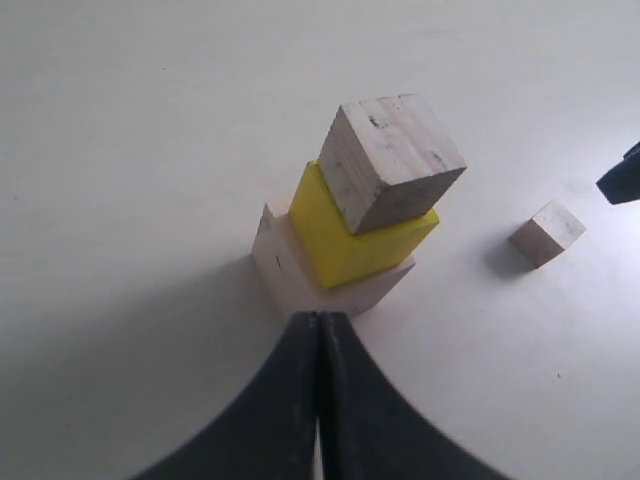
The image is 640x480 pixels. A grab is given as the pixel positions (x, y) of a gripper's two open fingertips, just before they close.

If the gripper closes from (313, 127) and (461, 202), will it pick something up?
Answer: Yes

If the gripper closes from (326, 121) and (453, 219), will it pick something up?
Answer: Yes

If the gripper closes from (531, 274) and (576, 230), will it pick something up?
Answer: Yes

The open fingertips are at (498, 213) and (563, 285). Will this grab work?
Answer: Yes

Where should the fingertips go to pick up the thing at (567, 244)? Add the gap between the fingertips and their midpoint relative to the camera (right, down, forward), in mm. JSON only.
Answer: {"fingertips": [[508, 207], [573, 274]], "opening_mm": 82, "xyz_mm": [208, 21, 465]}

